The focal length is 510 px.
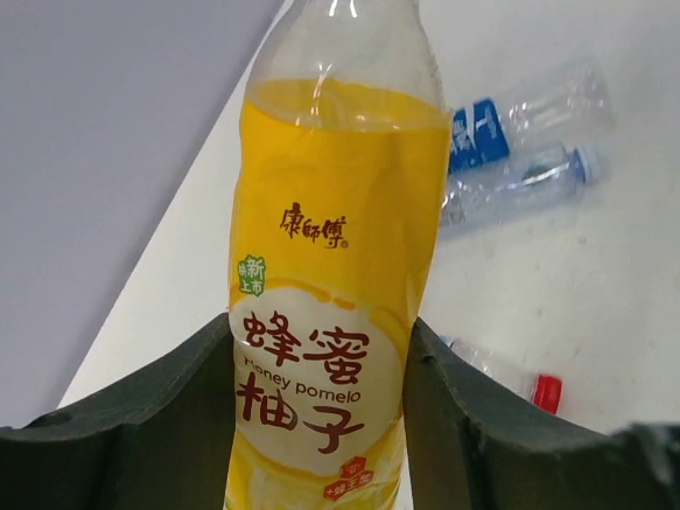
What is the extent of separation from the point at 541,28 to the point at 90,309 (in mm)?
650

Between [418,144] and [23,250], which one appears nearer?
[418,144]

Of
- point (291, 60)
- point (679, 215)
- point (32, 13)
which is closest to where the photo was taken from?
point (291, 60)

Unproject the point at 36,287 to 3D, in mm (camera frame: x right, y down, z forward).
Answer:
(-354, 38, 583)

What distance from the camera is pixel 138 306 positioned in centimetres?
64.3

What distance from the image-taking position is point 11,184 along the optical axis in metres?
0.54

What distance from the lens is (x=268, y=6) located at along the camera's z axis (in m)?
0.80

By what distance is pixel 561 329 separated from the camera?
1.410 ft

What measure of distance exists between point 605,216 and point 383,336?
417mm

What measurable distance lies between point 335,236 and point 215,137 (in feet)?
2.20

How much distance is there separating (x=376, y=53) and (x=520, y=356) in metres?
0.38

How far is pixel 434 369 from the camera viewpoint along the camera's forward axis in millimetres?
99

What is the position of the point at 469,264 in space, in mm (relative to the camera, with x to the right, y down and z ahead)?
(126, 9, 490)

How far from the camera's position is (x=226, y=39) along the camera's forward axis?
2.454ft

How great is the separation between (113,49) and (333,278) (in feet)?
2.02

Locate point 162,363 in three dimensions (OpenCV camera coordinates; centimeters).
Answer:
(-3.6, 2.2, 10.1)

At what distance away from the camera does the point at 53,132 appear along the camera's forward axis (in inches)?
22.22

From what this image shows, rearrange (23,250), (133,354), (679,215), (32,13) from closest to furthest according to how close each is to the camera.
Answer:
(679,215), (32,13), (23,250), (133,354)

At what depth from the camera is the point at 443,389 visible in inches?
3.52

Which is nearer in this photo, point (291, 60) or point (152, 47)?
point (291, 60)

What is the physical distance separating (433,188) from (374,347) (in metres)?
0.04

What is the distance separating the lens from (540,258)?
1.526 feet
